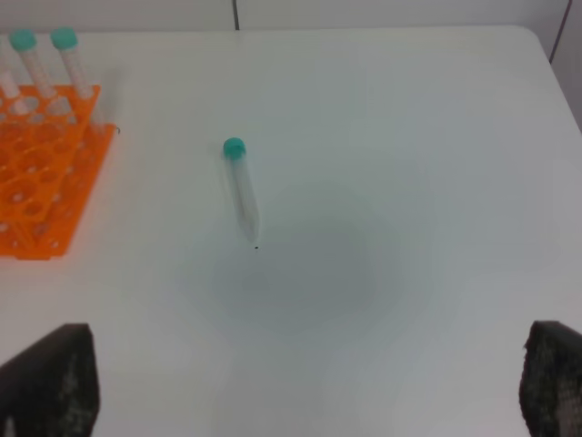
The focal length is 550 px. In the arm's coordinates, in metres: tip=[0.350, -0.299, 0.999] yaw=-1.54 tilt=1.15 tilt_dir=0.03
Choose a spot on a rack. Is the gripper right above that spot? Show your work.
Rack: pixel (41, 182)
Spot straight below the gripper: below the image
Error right in the image ≈ -0.197 m
Error up in the image ≈ 0.277 m
Image right, in the arm's axes = (cos(yaw), sin(yaw)) = (cos(-1.54), sin(-1.54)) = (0.031, -1.000)
Image up, in the arm's axes = (-sin(yaw), cos(yaw)) = (1.000, 0.031)
Move = error right × image right + error up × image up = -0.197 × (0.031, -1.000) + 0.277 × (1.000, 0.031) = (0.271, 0.206) m
Target = tip + move = (0.350, -0.299) + (0.271, 0.206) = (0.621, -0.093) m
Length of the move = √(0.271² + 0.206²) = 0.340 m
Lined up (within 0.02 m)? 0.340 ≥ 0.02, so no
